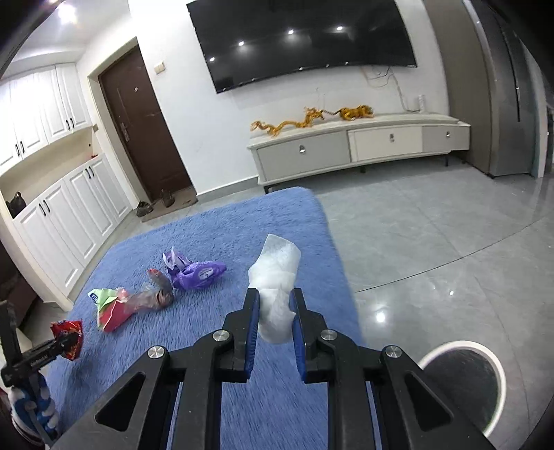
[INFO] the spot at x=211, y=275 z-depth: 0.261 m
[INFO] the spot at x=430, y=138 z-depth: 1.114 m
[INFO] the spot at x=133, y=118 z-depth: 1.685 m
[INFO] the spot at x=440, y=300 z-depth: 0.568 m
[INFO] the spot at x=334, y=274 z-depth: 0.231 m
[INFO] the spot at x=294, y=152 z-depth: 1.240 m
